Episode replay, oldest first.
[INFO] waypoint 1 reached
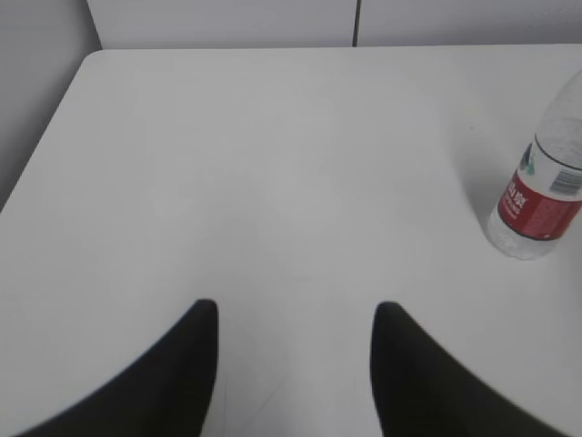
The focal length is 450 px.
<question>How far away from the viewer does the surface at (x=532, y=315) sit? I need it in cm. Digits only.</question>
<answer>38.5</answer>
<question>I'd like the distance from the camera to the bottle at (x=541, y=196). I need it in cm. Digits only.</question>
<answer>36.5</answer>
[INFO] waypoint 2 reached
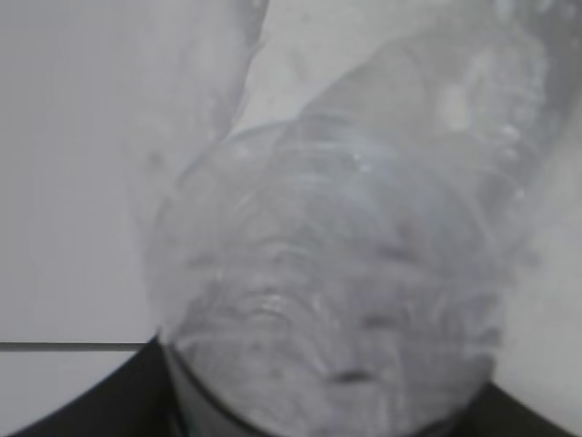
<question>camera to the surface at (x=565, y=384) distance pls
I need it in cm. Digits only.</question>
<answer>20.0</answer>
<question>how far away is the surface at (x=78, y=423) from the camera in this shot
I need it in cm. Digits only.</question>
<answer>6.6</answer>
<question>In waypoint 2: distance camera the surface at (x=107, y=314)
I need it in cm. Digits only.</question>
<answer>36.5</answer>
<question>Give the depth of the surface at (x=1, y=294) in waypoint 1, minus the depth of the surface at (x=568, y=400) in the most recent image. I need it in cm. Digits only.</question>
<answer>20.6</answer>
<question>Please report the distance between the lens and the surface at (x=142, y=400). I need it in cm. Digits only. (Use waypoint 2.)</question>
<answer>7.4</answer>
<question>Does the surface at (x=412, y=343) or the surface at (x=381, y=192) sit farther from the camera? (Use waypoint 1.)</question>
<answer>surface at (x=381, y=192)</answer>
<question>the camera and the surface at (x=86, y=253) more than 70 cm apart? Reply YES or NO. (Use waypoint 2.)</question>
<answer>NO.</answer>
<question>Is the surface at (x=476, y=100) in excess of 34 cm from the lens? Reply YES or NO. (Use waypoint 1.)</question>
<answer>YES.</answer>
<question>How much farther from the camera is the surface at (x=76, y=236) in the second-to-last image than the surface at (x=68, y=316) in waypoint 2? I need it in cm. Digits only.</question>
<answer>10.1</answer>
